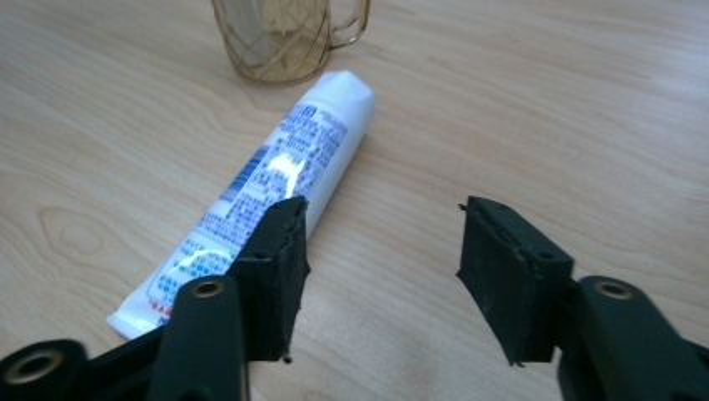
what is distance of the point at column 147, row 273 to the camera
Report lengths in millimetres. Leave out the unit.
166

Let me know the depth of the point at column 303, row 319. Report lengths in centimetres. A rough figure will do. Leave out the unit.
15

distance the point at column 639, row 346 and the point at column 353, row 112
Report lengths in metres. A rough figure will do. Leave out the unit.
0.15

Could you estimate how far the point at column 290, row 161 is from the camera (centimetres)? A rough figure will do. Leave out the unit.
16

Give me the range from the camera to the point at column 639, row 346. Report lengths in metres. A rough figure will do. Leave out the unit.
0.05

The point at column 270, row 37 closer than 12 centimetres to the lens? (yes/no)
no

